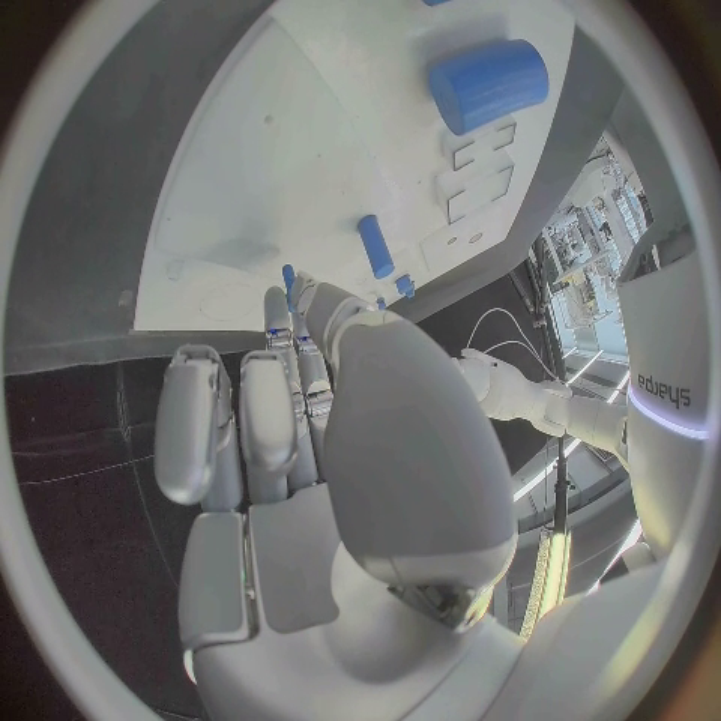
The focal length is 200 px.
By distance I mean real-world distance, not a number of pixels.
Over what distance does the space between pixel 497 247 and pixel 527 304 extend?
0.466 m

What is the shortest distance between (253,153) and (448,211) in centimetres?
15.4

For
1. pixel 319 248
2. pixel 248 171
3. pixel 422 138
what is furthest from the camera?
pixel 319 248

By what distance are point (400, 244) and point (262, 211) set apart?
154 millimetres

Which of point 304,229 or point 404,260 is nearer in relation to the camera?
point 304,229

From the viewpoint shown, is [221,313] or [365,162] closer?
[365,162]

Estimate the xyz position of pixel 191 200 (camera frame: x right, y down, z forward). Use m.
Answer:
(-0.083, -0.065, 0.073)

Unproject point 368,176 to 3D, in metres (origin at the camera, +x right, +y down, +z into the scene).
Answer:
(0.010, -0.100, 0.117)

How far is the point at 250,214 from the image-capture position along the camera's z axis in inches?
4.00

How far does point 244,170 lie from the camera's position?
0.076m

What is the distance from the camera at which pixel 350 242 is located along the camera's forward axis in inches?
6.89

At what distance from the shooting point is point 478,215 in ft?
0.630

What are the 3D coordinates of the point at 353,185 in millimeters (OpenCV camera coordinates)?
(0, -94, 119)

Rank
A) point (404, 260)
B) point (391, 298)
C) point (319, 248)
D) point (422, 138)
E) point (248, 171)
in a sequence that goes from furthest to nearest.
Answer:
point (391, 298) → point (404, 260) → point (319, 248) → point (422, 138) → point (248, 171)

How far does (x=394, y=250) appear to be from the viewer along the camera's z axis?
0.219 m

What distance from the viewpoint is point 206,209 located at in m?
0.082

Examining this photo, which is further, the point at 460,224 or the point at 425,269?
the point at 425,269

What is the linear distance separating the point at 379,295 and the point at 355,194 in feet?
0.699

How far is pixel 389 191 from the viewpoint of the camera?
0.450ft

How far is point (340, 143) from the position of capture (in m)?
0.088

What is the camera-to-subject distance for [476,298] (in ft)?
2.221

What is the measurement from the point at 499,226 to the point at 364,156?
258 mm

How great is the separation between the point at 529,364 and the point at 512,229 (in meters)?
0.578
